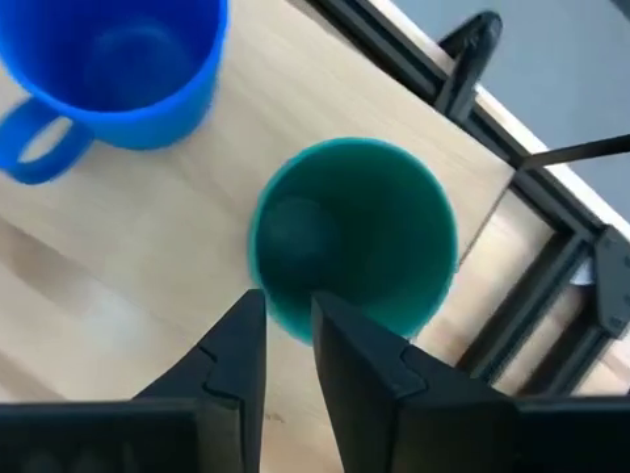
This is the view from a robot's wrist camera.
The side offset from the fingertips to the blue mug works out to 9 centimetres to the left.
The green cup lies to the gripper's right.
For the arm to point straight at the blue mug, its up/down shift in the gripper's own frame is 6 centimetres up.
